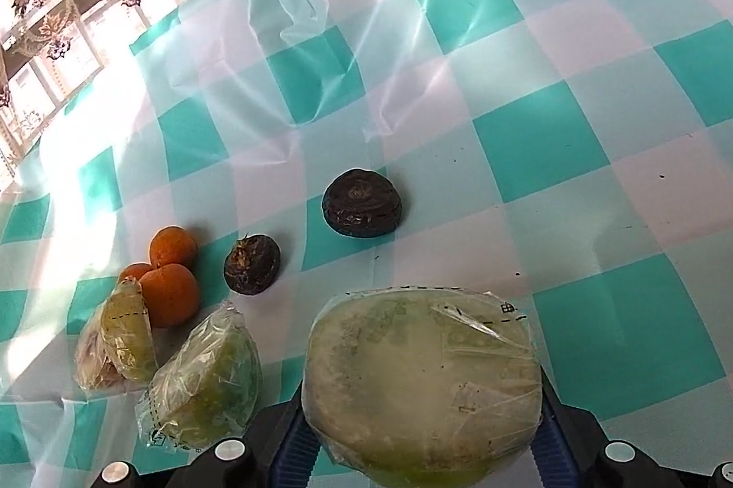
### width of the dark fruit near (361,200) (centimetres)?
Roughly 4.0 cm.

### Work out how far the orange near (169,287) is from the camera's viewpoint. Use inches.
The depth is 8.2 in.

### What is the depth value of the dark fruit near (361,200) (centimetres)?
19.7 cm or so.

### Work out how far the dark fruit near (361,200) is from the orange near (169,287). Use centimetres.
Estimated: 12.7 cm.

